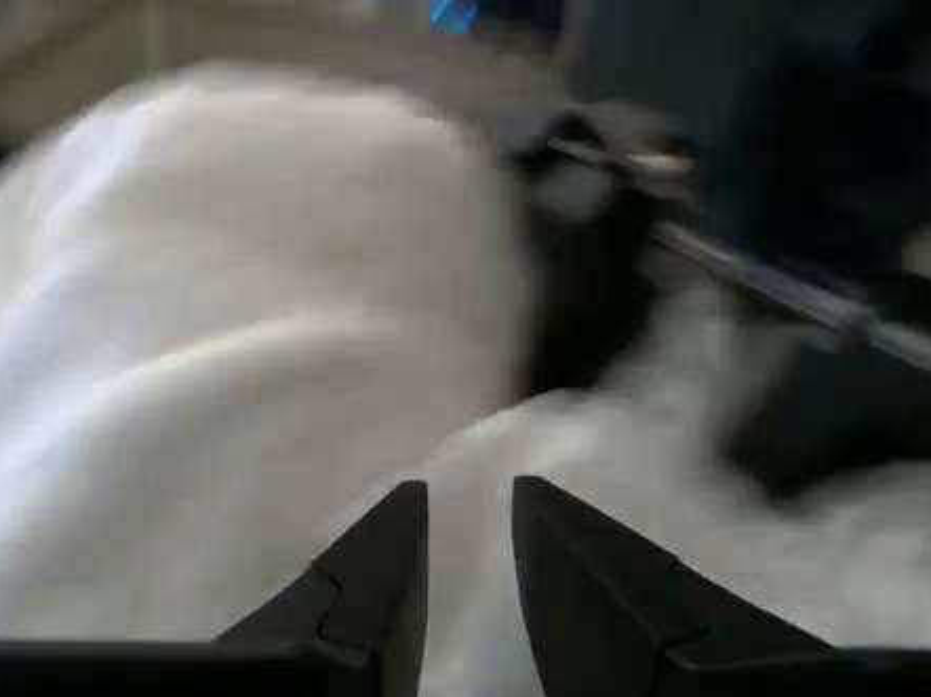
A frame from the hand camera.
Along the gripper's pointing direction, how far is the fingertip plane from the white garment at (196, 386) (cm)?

2.4 centimeters along the approach axis.

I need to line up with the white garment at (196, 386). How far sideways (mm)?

49 millimeters left, more or less.

